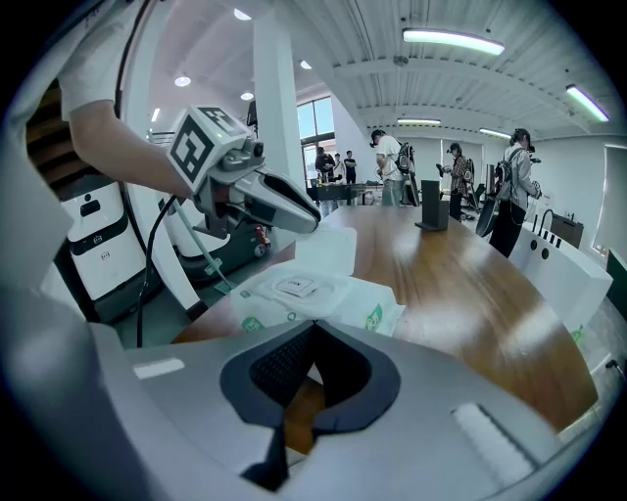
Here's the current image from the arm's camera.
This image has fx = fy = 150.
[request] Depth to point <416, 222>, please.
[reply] 50.1 cm.
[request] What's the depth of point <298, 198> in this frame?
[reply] 20.4 cm.
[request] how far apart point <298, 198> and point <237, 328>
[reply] 20.1 cm.
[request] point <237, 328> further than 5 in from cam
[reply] Yes.
